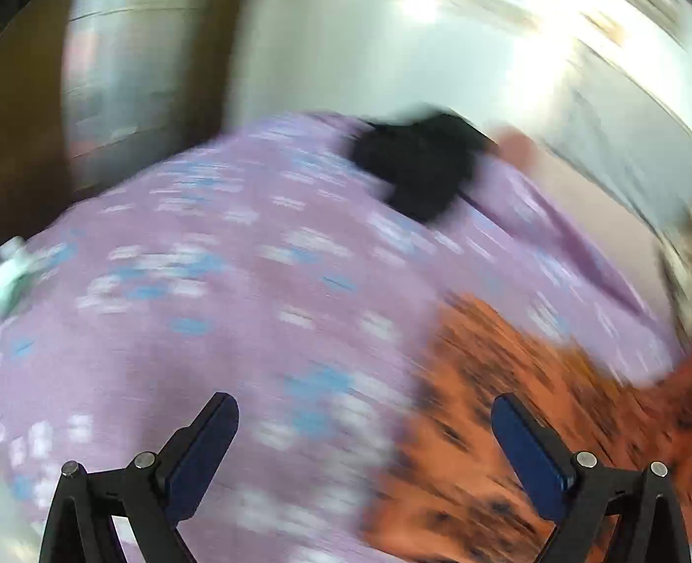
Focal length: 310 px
When the surface at 423,412 and the surface at 312,350 are compared by distance to the camera, the closer is the surface at 423,412.
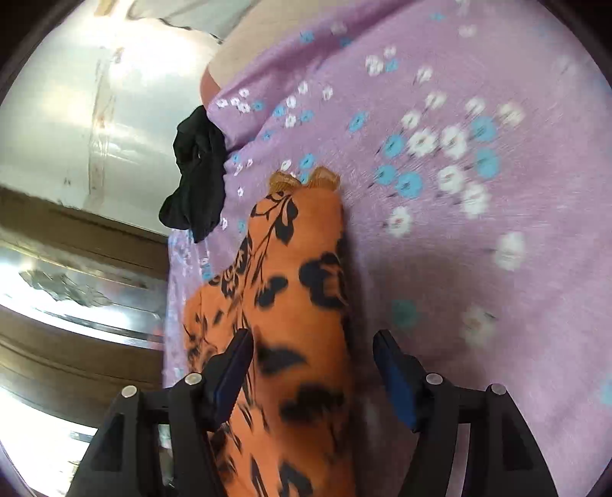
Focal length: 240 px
When the surface at 198,124 and the surface at 497,204 are compared by distance to the camera, the closer is the surface at 497,204.
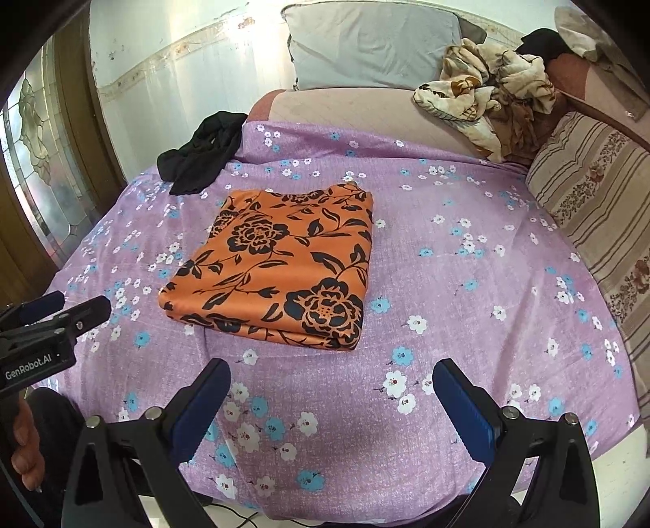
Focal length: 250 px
When the surface at 134,186 and the surface at 213,272 are compared by distance to the camera, the closer is the surface at 213,272.
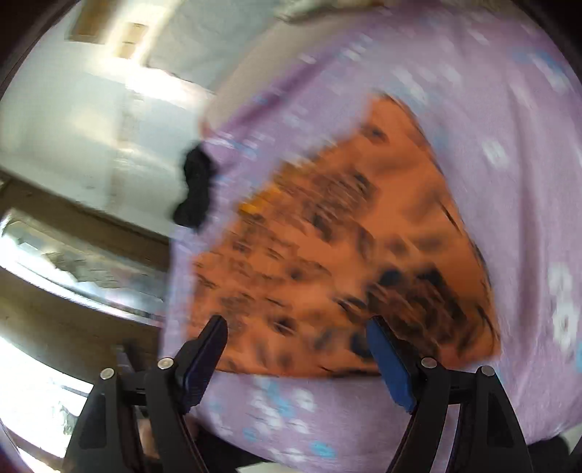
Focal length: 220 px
When the surface at 208,160 and the surface at 110,213 are compared by distance to the camera, the closer is the surface at 208,160.
